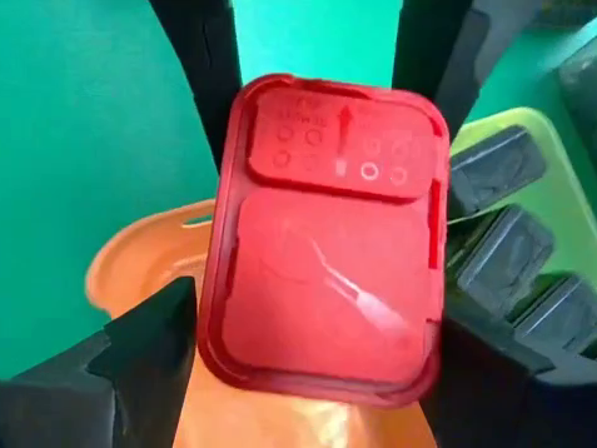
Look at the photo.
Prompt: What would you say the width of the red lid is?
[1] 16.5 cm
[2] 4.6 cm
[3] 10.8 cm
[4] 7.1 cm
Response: [2] 4.6 cm

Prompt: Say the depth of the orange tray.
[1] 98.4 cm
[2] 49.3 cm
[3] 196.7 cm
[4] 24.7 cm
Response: [4] 24.7 cm

